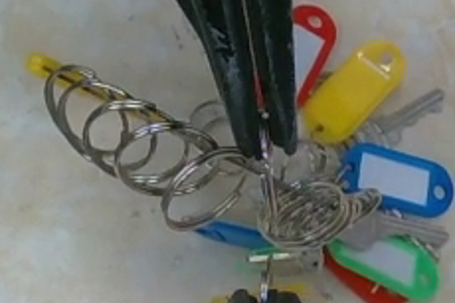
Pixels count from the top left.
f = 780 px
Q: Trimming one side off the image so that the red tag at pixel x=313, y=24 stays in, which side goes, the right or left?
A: Left
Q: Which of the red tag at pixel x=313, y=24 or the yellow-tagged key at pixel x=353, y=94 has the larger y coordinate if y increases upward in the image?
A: The red tag
